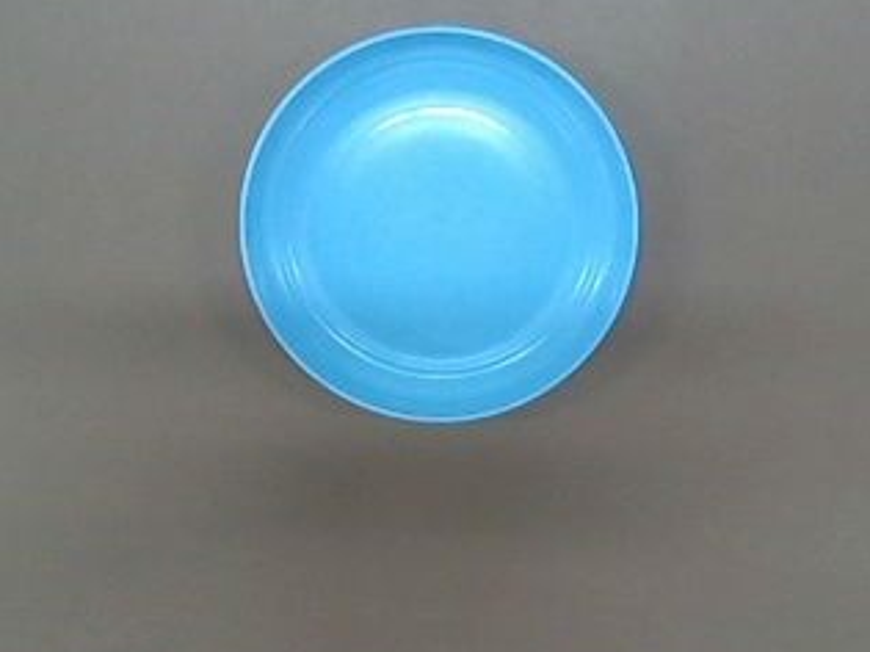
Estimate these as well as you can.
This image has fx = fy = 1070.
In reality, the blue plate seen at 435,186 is 19.6 cm wide.
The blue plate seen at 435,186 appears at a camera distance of 54.3 cm.
